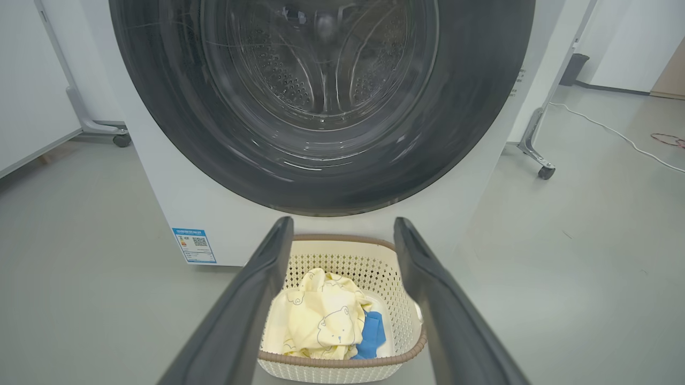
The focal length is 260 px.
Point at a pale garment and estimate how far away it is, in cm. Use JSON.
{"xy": [329, 302], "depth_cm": 42.6}
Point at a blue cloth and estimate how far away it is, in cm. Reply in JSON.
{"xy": [372, 333], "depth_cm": 46.9}
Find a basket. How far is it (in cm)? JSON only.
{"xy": [357, 257], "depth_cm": 53.5}
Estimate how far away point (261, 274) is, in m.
0.082
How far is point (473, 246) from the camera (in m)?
0.712
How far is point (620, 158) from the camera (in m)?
1.249
